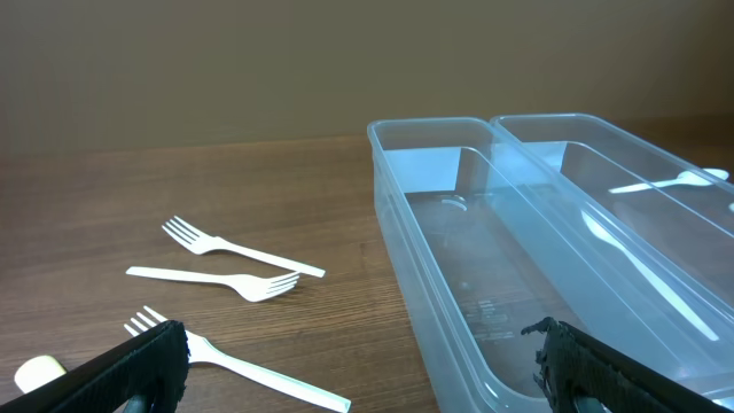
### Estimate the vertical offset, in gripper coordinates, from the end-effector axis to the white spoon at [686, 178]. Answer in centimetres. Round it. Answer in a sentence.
For the arm to point straight at the white spoon at [686, 178], its up/down shift in the gripper's frame is 5 cm down.

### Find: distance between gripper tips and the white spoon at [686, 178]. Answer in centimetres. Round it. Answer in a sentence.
The straight-line distance between the gripper tips and the white spoon at [686, 178] is 36 cm.

